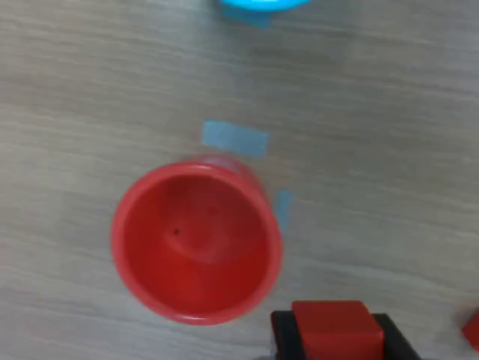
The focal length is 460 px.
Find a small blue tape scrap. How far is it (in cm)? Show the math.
Position in the image: (228, 136)
Endpoints: (203, 130), (266, 147)
Span in pixels = √((266 − 203)² + (147 − 130)²) = 65 px
True span ≈ 4.5 cm
Distance = focal length × true span / span in pixels = 460 × 4.5 / 65 = 31.8 cm
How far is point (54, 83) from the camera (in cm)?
31.1
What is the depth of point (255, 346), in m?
0.349
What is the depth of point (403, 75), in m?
0.291
